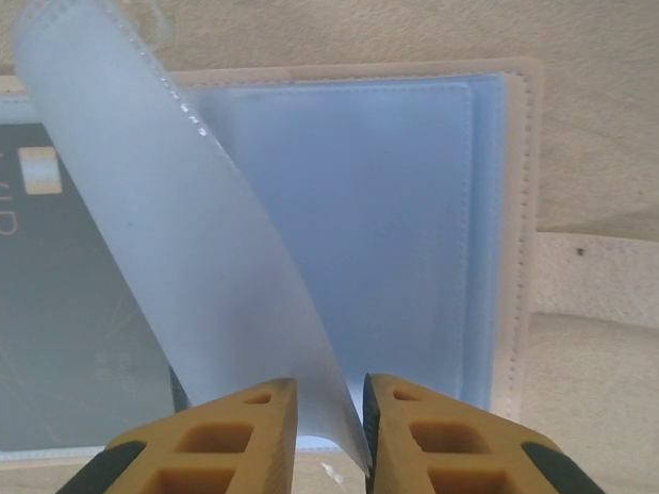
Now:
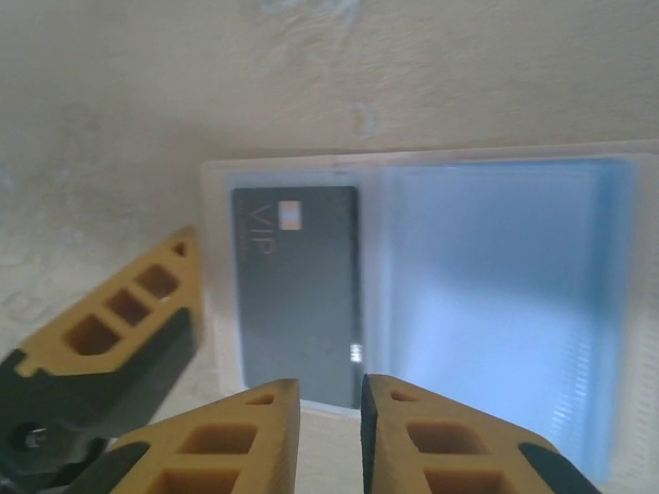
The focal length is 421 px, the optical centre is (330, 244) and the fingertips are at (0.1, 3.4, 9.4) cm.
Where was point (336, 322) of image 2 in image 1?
[134, 329]
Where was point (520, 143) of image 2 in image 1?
[371, 59]
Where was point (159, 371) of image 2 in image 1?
out of view
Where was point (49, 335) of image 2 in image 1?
out of view
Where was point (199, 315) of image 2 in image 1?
out of view
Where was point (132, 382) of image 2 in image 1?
out of view
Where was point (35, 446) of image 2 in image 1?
out of view
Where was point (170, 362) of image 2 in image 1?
out of view
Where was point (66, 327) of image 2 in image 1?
out of view
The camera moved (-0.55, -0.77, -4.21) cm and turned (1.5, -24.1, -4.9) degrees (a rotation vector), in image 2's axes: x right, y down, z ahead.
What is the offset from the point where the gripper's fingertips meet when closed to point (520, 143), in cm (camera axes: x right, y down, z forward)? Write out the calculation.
Same point in image 1: (371, 59)
Lens distortion: small
With the camera's turn undone = (371, 59) rotated by (-1.5, 24.1, 4.9) degrees = (587, 58)
Disparity in y = 58 - 143 = -85 px
Pixels from centre = 58 - 244 = -186 px
Depth = (focal length * move down - pixels from centre * move ahead) / disparity = (421 * (-0.77) - (-186) * (-4.21)) / (-85) = (-324.17 - 783.06) / (-85) = -1107.23 / (-85) = 13.0 cm
Right of the camera = (x - centre x) * depth / focal length = (520 - 330) * 13.0 / 421 = 5.9 cm
Down from the camera = (y - centre y) * depth / focal length = (143 - 244) * 13.0 / 421 = -3.1 cm
Offset = (right, down, depth) - fingertips = (5.9, -3.1, 13.0) - (0.1, 3.4, 9.4) = (5.8, -6.5, 3.6) cm
Between the fingers? no
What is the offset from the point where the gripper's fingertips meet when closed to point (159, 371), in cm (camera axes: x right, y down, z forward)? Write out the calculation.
Same point in image 1: out of view, so can't triangulate
Estimated depth ≈ 11.1 cm
Right of the camera = (x - centre x) * depth / focal length = (159 - 330) * 11.1 / 421 = -4.5 cm
Down from the camera = (y - centre y) * depth / focal length = (371 - 244) * 11.1 / 421 = 3.3 cm
Offset = (right, down, depth) - fingertips = (-4.5, 3.3, 11.1) - (0.1, 3.4, 9.4) = (-4.6, -0.1, 1.7) cm
Between the fingers? maybe
